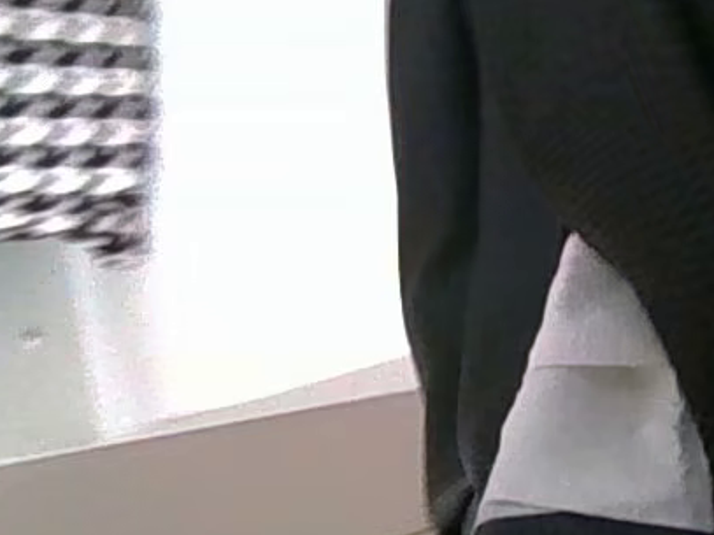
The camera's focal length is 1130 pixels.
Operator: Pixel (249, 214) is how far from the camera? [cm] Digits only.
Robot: 47.7
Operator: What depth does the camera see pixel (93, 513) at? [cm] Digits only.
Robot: 58.5
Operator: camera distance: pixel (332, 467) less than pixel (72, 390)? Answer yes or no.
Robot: no
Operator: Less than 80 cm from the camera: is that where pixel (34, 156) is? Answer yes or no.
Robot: yes
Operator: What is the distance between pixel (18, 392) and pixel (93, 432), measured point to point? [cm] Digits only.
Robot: 4.0
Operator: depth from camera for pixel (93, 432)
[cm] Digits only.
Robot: 58.1
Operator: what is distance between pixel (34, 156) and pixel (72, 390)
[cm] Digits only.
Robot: 14.2
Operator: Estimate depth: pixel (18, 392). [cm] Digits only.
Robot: 56.3
